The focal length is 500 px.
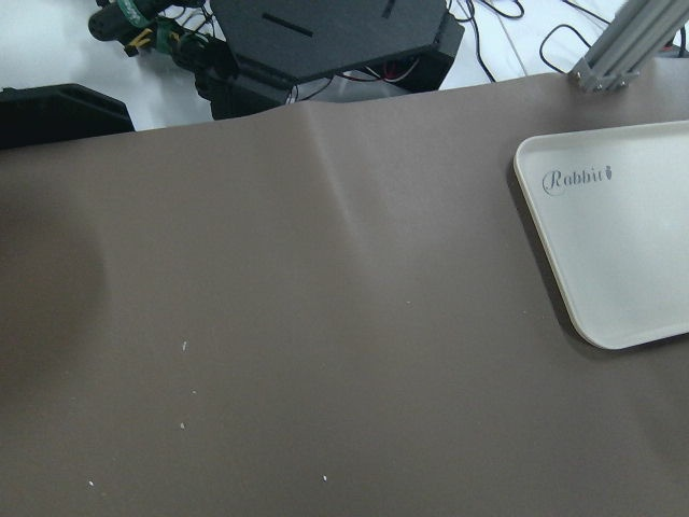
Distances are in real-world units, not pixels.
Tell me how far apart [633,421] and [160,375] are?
415 millimetres

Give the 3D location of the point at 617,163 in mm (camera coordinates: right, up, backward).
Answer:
(305, 110, -559)

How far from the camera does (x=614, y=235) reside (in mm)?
523

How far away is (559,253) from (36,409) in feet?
1.579

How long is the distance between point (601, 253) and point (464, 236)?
0.478ft

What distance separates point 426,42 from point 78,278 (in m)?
0.432

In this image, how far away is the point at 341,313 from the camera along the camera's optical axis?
444 millimetres

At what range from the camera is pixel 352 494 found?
39.1 cm

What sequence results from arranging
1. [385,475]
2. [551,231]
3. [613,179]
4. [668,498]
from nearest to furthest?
[385,475], [668,498], [551,231], [613,179]

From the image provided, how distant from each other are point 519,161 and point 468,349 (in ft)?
0.713

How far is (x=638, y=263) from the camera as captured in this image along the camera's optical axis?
0.515 m

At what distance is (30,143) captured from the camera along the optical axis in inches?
17.10

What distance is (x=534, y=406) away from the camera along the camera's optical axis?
17.40 inches

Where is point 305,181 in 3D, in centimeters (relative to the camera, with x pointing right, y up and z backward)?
(-3.9, 7.8, -48.8)

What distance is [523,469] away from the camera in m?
0.420

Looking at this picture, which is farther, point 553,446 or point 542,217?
point 542,217

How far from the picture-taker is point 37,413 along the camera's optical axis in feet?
1.233

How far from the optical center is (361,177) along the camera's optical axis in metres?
0.501

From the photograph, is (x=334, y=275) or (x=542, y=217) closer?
(x=334, y=275)

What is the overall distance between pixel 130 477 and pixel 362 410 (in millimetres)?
183

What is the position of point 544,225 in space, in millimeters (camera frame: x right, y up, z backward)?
(202, 36, -508)

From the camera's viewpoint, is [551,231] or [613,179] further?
[613,179]

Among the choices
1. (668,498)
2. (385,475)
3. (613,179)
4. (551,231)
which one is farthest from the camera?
(613,179)
